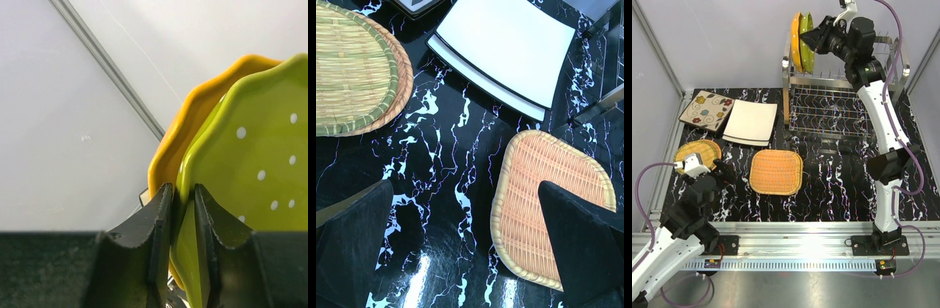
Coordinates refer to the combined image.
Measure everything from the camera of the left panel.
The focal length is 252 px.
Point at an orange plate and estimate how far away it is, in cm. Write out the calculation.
Pixel: (193, 125)
Endpoints: (147, 180), (253, 55)
Size in the image = √((253 - 147)² + (180 - 55)²) = 164 px
Actual size ≈ 10.2 cm
Distance from the camera = focal length × actual size / size in the image = 252 × 10.2 / 164 = 15.7 cm
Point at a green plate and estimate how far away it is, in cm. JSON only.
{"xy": [280, 160], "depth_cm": 18.2}
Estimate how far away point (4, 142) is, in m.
0.611
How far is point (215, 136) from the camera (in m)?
0.147
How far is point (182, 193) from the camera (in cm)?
13.3
